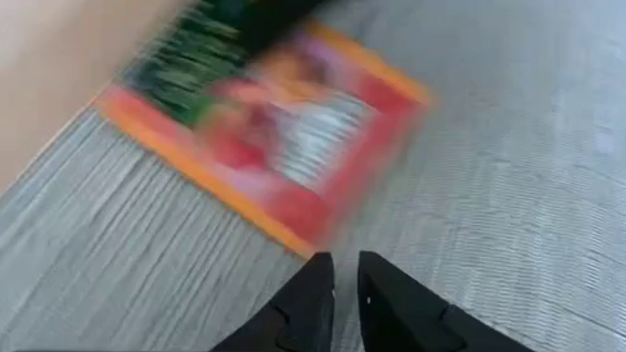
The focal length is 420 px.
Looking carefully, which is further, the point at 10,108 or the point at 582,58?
the point at 582,58

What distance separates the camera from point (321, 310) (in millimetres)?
72

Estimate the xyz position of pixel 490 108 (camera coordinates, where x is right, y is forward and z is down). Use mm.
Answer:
(63, 149, -24)

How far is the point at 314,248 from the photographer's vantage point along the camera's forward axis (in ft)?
0.402

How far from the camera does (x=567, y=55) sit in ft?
0.534

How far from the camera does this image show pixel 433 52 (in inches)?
6.21

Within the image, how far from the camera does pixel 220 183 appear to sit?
0.427 feet

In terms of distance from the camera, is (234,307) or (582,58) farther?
(582,58)

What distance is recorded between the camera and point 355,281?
0.119 m

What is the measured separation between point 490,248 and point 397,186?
0.110ft

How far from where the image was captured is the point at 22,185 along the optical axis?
0.125 m

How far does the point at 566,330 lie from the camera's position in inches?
4.61

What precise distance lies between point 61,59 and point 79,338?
3.84 inches

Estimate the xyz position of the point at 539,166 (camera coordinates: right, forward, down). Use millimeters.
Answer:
(76, 140, -3)

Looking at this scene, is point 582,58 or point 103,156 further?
point 582,58

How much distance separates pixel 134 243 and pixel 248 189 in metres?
0.037

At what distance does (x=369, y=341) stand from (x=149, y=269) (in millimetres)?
66

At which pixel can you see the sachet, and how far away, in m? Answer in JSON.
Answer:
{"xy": [273, 127], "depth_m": 0.138}
